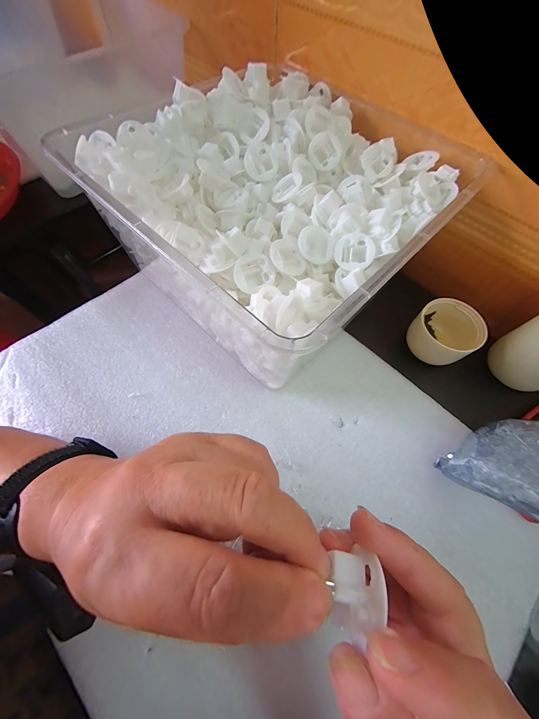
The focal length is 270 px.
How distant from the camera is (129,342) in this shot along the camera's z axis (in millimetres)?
304

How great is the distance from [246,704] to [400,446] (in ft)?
0.755

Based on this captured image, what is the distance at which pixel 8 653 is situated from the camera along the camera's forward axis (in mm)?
185

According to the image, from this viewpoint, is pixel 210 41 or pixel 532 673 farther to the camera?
pixel 210 41

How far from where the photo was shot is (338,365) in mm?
304

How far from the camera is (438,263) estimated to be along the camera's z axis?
0.354m

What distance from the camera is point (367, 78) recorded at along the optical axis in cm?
28.1

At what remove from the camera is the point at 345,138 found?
0.924 feet

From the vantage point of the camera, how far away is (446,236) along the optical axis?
32.2 cm

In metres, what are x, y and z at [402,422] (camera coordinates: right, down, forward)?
(0.142, 0.066, 0.281)

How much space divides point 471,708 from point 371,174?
35.7 cm

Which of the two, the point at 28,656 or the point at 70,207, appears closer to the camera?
the point at 28,656

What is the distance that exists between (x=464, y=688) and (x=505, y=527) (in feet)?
0.762

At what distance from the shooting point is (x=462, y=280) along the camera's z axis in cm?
34.7

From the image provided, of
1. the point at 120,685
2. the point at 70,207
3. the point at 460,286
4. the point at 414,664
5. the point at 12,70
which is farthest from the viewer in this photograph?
the point at 12,70

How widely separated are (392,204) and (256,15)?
11.90 inches

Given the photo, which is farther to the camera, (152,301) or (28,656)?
(152,301)

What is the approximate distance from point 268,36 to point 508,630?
643mm

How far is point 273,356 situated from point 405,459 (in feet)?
0.582

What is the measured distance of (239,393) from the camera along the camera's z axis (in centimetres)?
28.6

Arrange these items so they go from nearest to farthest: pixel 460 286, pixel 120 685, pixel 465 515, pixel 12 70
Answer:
pixel 120 685 → pixel 465 515 → pixel 460 286 → pixel 12 70

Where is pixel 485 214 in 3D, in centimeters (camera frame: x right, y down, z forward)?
(23.0, -15.4, 28.2)

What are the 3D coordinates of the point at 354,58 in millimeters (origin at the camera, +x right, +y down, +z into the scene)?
(89, -314, 277)
